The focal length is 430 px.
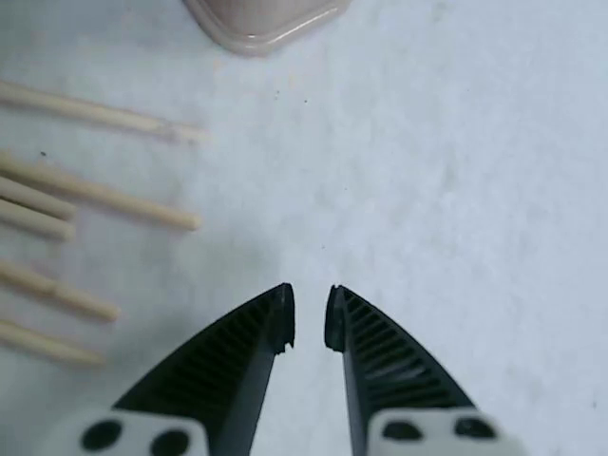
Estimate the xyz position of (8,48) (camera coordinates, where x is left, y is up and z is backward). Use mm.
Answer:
(132, 78, -184)

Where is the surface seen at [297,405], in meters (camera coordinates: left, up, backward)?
(0.007, -0.084, -0.205)

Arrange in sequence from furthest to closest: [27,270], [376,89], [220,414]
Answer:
[376,89] > [27,270] > [220,414]

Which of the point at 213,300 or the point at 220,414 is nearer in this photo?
the point at 220,414

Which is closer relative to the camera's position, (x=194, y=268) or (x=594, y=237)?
(x=194, y=268)

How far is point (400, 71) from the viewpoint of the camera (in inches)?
9.58

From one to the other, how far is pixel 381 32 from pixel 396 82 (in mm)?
29

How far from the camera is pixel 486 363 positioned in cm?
23.9

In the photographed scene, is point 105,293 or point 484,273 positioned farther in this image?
point 484,273

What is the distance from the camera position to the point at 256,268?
0.21m

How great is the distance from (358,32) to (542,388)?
0.748 feet

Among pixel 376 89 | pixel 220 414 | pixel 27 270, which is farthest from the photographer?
pixel 376 89

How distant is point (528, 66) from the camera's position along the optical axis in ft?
0.92

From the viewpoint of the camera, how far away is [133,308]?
0.619ft

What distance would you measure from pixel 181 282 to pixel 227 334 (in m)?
0.10

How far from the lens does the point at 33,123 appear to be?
0.607 feet

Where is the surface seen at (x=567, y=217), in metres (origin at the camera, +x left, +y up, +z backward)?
(-0.162, 0.007, -0.273)

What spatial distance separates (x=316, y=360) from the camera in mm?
210

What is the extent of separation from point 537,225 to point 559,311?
0.05 m

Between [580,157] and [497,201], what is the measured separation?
79 mm

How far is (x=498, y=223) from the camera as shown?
0.836 ft

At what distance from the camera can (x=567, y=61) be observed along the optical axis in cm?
29.3

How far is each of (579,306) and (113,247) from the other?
0.27m
